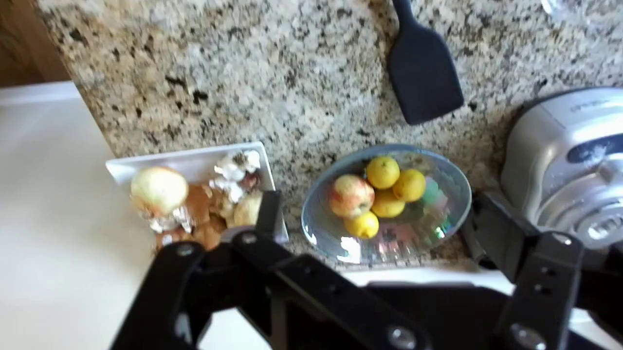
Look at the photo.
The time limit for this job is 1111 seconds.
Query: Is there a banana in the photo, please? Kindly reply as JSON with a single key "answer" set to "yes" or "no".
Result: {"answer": "no"}
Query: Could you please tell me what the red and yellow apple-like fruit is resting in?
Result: It is resting in a shiny, see-through bowl, next to some yellow fruits.
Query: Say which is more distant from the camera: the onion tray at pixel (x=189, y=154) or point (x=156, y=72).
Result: The onion tray at pixel (x=189, y=154)
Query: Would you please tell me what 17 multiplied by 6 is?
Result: 17 multiplied by 6 is 102.
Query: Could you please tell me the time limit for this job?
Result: 1111 seconds
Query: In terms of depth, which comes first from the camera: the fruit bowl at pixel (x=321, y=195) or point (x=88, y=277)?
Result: The fruit bowl at pixel (x=321, y=195)
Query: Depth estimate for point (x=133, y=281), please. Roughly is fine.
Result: 76 cm
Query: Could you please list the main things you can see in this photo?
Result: I can see a white tray of onions and garlic, a glassy bowl of fruit, a black spatula, a silver appliance and parts of a black gripper on a speckled countertop.
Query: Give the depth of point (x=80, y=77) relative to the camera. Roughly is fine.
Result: 53 cm
